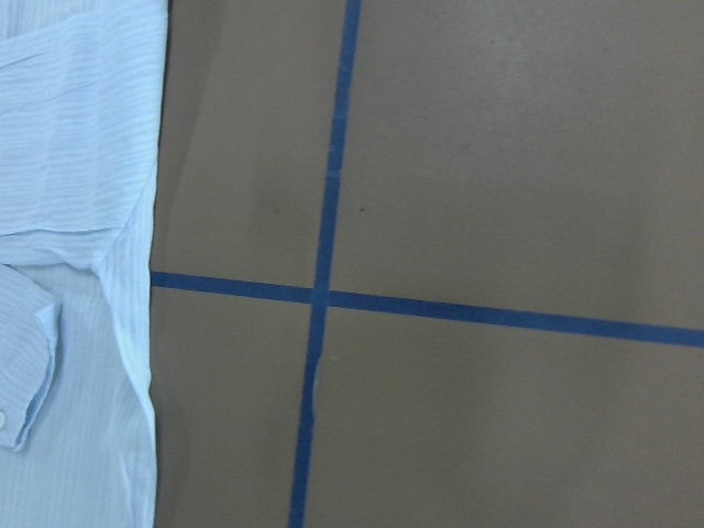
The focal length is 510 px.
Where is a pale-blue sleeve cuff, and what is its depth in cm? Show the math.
Position in the image: (30, 308)
Endpoints: (30, 279), (30, 429)
Size in the image = 429 − 279 = 150 px
Physical size ≈ 10.0 cm
Depth = focal length × physical size / size in the image = 510 × 10.0 / 150 = 34.0 cm
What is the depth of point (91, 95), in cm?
34.6
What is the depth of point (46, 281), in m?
0.343
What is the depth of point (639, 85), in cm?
29.8
